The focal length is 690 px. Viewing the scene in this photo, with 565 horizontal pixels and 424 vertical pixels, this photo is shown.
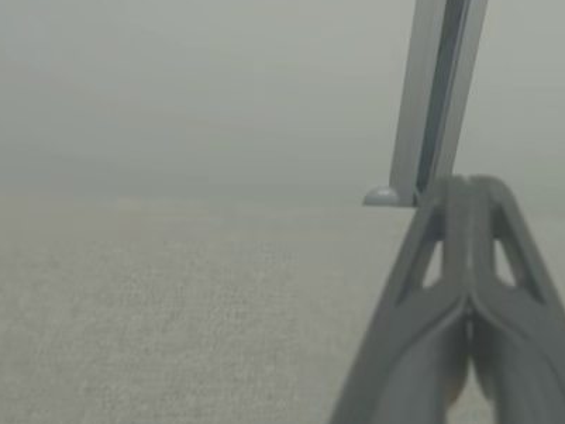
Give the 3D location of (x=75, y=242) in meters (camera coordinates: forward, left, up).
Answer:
(0.405, 0.103, -0.015)

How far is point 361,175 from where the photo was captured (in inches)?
29.21

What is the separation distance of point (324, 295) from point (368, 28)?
37.6 centimetres

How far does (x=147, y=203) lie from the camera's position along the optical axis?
0.46 metres

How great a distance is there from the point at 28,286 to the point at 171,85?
371mm

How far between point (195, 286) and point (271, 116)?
1.214 feet

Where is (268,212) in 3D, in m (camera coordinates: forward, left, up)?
(0.451, 0.007, 0.000)

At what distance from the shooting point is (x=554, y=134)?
0.72m

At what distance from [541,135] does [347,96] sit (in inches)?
8.64

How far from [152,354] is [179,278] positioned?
5.9 centimetres

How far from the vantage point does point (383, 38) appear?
0.67m

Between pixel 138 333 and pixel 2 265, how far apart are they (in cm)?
9.0

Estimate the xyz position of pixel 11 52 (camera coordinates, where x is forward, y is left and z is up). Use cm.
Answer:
(69.7, 23.6, 14.6)

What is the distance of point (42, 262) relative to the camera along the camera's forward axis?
38.6 centimetres

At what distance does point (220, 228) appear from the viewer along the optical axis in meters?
0.42

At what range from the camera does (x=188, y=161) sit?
2.439 ft

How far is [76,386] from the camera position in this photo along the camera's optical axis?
1.001 ft

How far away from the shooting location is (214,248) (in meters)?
0.40
